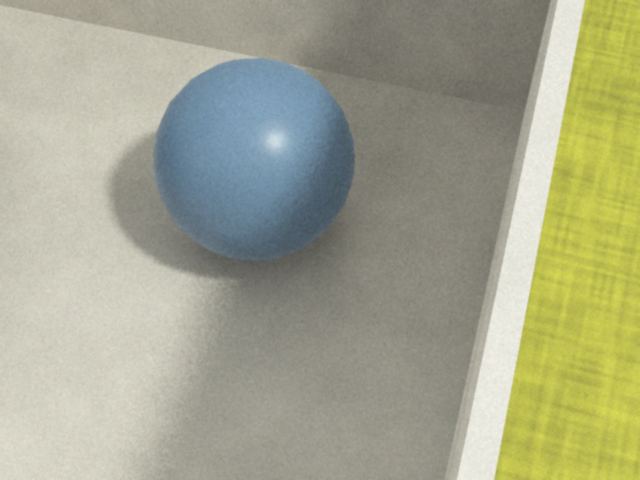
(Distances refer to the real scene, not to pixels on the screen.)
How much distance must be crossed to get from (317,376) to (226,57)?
0.490 ft

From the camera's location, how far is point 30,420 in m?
0.358

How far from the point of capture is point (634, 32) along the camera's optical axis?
1.551 feet

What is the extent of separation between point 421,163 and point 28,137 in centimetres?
14.7

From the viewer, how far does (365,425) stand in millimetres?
359

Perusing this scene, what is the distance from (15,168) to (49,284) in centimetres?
5.5

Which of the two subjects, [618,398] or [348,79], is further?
[348,79]

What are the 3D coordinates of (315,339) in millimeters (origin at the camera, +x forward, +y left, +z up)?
(378, 1, -33)

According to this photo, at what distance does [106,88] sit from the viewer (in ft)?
1.458

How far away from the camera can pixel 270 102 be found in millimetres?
351

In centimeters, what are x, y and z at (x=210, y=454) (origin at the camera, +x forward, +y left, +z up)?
(35.2, 3.4, -6.6)

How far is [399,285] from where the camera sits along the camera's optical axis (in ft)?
1.284

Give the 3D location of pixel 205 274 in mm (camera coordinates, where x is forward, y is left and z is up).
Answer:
(393, 39, -12)

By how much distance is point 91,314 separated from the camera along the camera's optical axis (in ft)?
1.254

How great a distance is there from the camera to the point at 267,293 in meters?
0.388

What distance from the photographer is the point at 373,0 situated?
1.369 feet

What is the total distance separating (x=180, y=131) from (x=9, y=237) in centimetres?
8.6

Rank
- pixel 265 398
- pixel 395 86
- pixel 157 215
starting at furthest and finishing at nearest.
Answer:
pixel 395 86 > pixel 157 215 > pixel 265 398

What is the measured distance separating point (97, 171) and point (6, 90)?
57 mm

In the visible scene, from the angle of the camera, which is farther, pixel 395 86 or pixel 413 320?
pixel 395 86

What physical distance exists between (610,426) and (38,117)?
0.775ft

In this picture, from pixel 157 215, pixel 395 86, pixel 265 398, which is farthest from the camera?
pixel 395 86
